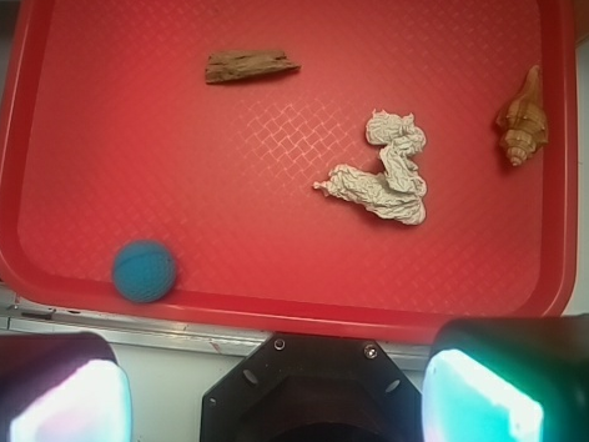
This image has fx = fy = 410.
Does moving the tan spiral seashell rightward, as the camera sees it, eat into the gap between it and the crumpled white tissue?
No.

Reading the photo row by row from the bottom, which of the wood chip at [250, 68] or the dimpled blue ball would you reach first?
The dimpled blue ball.

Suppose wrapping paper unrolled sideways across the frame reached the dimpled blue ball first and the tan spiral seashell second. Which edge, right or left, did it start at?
Left.

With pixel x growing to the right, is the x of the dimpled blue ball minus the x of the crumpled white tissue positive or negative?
Negative.

